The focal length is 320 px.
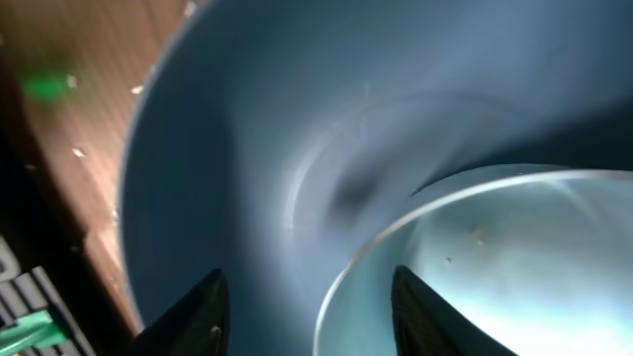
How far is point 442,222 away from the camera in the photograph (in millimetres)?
125

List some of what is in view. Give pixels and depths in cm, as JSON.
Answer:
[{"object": "white bowl", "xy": [495, 258], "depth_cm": 12.5}]

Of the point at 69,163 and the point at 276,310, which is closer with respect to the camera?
the point at 276,310

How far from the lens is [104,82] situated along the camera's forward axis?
149mm

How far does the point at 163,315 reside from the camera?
6.6 cm

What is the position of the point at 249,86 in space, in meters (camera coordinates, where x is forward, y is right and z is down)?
(0.116, -0.023, -0.033)

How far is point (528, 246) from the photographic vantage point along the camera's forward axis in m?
0.121

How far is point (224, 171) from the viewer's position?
0.421ft

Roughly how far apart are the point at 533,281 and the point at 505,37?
9.1cm

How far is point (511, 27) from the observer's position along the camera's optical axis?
10.1 centimetres

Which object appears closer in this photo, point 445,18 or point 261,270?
point 445,18

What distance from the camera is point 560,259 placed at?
0.388 ft

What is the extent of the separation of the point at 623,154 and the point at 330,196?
101 millimetres

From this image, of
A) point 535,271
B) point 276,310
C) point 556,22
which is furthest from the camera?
point 276,310

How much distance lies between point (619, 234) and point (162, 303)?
0.540ft

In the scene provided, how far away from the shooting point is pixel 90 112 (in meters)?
0.156

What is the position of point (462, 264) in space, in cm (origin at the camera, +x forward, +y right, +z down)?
(12.9, 6.0, 3.6)

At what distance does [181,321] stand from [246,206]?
0.074 meters
